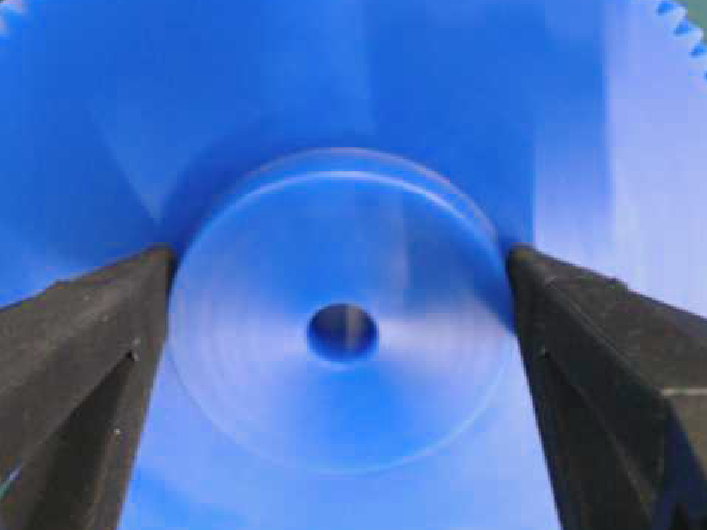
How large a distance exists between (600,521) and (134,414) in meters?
0.073

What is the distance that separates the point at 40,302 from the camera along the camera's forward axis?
135 mm

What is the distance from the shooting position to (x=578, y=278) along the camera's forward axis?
0.138 meters

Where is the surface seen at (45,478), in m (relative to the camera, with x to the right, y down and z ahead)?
(-0.043, 0.030, 0.132)

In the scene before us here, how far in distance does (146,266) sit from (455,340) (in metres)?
0.053

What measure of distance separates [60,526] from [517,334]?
7.6 cm

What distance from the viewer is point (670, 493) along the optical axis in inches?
3.70

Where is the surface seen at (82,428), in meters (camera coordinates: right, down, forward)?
(-0.039, 0.024, 0.138)

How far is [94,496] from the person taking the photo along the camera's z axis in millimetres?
135

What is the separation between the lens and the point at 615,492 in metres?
0.126

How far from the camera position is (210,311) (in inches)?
6.28

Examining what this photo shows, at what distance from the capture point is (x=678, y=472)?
92 mm

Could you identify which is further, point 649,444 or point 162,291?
point 162,291

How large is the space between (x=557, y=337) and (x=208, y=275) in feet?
0.193

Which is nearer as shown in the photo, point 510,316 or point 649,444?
point 649,444

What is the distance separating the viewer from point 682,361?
0.104m
